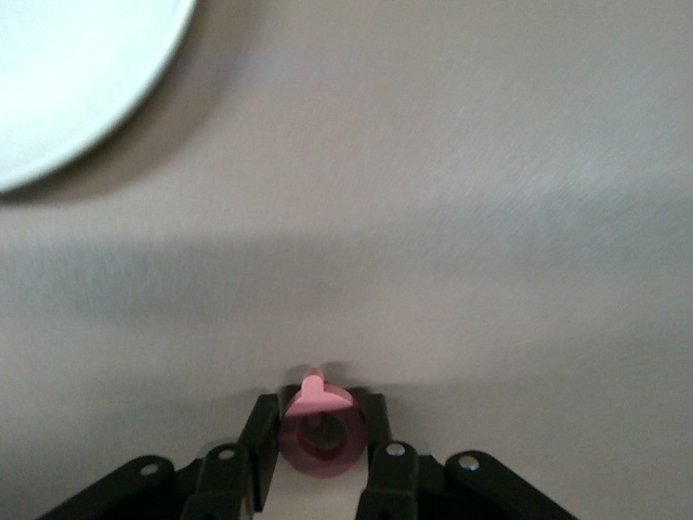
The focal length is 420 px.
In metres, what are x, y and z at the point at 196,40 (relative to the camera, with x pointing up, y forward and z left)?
(0.086, 0.163, 0.060)

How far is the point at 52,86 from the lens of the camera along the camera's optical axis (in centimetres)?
15.7

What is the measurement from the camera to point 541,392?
16.9cm

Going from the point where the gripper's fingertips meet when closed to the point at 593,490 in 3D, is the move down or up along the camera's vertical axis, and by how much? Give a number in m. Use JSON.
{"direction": "down", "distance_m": 0.035}

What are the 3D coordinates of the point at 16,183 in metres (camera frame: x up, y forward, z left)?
(0.028, 0.148, 0.119)

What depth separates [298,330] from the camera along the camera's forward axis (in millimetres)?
168

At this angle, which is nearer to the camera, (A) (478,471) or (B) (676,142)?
(A) (478,471)

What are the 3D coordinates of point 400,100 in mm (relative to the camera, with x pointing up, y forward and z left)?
(63, 164, -20)

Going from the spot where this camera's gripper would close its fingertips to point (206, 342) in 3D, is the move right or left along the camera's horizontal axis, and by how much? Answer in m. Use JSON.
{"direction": "left", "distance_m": 0.046}

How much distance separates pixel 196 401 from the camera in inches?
6.65

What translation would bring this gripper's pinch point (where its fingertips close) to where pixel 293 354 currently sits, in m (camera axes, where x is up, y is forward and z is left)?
(0.022, 0.004, 0.011)

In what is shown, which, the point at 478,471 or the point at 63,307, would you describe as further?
the point at 63,307

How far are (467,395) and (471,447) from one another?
0.022 m

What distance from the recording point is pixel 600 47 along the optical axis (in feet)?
0.534

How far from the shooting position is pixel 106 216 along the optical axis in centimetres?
16.6

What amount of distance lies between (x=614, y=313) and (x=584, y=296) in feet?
0.047

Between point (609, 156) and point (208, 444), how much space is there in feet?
0.651

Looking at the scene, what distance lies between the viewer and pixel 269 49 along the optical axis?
0.534 feet

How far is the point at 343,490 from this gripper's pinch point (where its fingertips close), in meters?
0.036

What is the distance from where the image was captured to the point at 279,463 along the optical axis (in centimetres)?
16.9

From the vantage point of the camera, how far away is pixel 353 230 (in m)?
0.166

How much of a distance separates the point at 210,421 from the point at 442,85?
16.3cm

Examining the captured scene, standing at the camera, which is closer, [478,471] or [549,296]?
[478,471]

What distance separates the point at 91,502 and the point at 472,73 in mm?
181

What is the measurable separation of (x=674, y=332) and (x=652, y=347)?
0.011 metres
